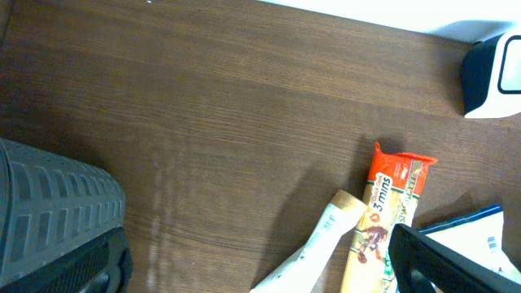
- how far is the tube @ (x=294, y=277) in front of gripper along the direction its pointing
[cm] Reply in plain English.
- The forward offset of the tube @ (x=294, y=277) from the gripper's fingertips along the gripper's pointing direction is 18.6 centimetres.
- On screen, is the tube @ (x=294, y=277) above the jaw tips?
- No.
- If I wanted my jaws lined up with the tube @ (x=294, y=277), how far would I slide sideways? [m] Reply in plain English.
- Measured sideways from the fingers, the position of the tube @ (x=294, y=277) is 0.047 metres right.
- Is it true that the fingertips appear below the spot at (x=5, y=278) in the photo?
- No.
